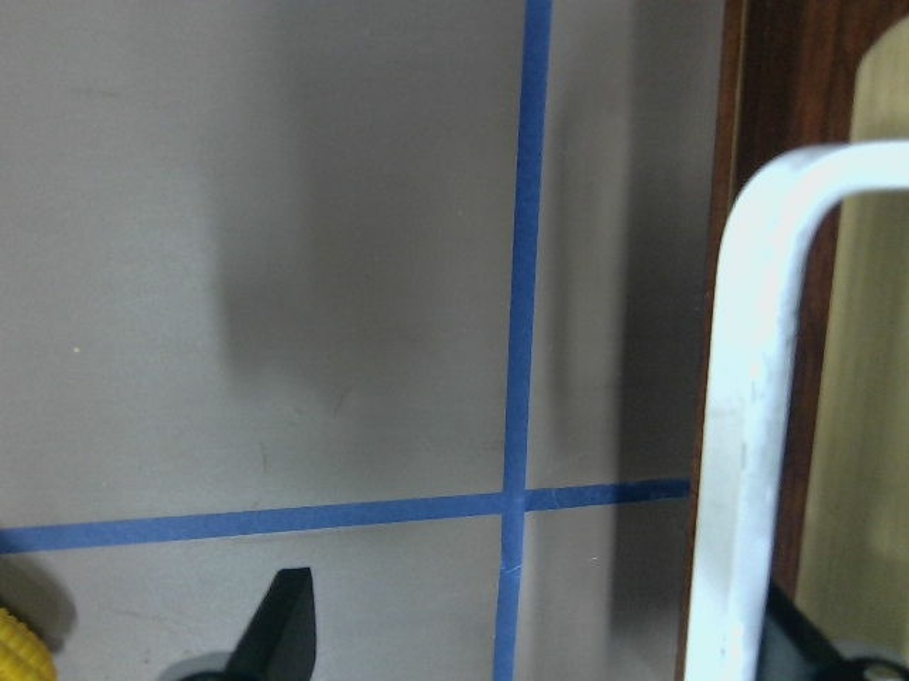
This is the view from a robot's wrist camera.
Relative to the gripper's current aim, how far over and up or down is the handle at 740,426? Give it in millimetres. A rough figure will do. Answer in a sentence. Shift it 42 millimetres to the right and 45 millimetres up.
distance from camera to the handle at 740,426? Give it in millimetres. A rough figure will do. Tell me briefly. About 126 millimetres.
